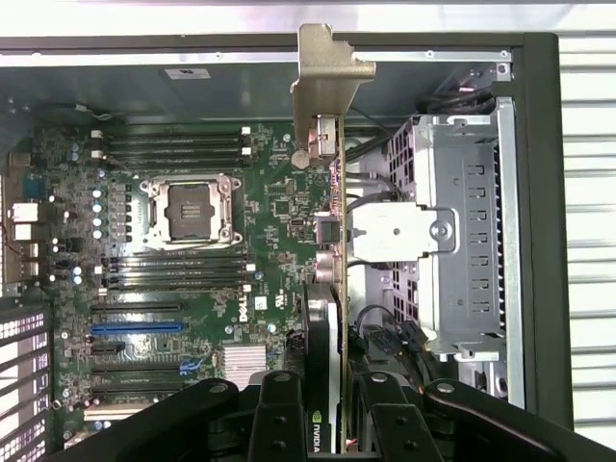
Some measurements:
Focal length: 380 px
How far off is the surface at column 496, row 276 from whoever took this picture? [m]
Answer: 0.311 m
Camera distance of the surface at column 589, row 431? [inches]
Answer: 15.2 in
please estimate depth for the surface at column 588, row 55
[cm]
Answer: 40.5 cm
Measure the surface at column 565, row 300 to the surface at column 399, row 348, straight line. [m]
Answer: 0.119 m
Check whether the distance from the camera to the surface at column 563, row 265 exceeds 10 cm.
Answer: Yes
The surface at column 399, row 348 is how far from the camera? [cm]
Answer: 29.8 cm
